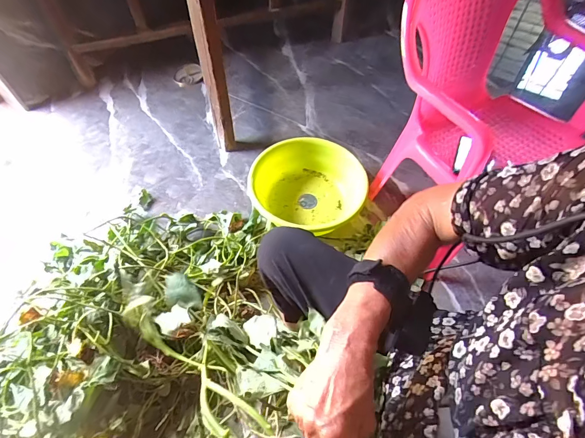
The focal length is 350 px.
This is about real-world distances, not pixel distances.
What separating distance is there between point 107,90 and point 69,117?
0.727 feet

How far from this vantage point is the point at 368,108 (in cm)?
155.8

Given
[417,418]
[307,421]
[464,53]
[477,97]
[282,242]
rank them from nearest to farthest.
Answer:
[307,421], [417,418], [282,242], [464,53], [477,97]

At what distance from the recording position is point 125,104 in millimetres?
1526

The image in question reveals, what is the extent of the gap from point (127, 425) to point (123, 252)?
0.40 m

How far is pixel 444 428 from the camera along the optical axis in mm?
326

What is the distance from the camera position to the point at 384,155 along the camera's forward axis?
131.4 cm

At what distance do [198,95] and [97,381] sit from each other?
124.6 centimetres

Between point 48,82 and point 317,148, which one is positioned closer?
point 317,148

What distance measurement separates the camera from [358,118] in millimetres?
1507

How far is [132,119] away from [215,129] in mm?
434

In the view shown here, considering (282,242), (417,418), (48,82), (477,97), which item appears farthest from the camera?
(48,82)

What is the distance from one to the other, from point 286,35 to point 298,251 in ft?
6.18

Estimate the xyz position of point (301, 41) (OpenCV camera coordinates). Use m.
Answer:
(0.052, -1.087, 2.122)

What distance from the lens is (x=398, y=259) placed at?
37.5cm

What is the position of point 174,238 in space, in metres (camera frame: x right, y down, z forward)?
(-0.356, 0.060, 1.042)

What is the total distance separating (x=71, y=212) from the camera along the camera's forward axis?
43.87 inches

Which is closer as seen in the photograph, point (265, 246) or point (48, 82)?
point (265, 246)

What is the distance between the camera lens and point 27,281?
1.00 meters

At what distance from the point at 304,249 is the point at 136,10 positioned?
1430 mm

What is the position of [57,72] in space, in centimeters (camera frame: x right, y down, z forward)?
(-104.9, -65.1, 154.5)

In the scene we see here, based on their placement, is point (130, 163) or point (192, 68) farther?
point (192, 68)

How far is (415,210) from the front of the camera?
40.2 centimetres
